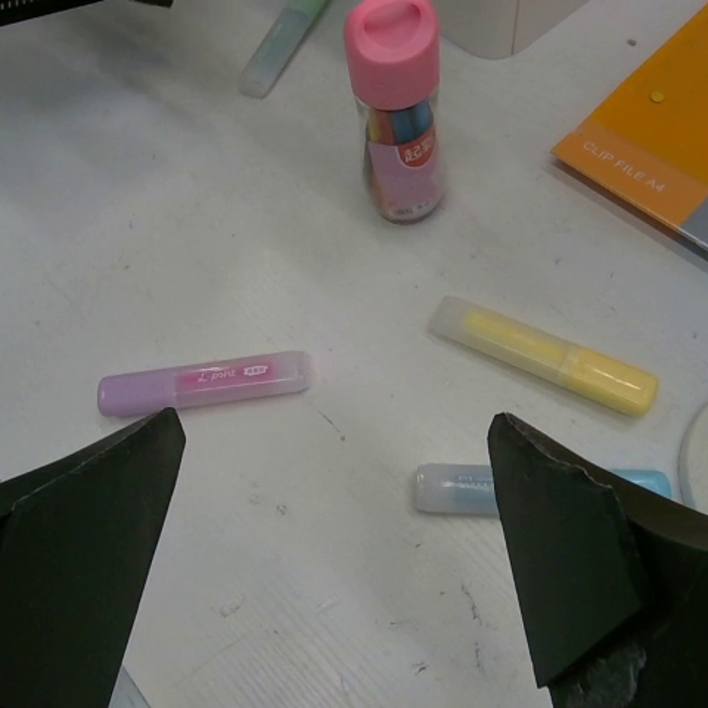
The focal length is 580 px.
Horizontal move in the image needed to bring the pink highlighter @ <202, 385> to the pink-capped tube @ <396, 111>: right.
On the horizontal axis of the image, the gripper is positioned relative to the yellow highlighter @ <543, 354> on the left.
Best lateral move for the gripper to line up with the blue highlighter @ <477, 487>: right.
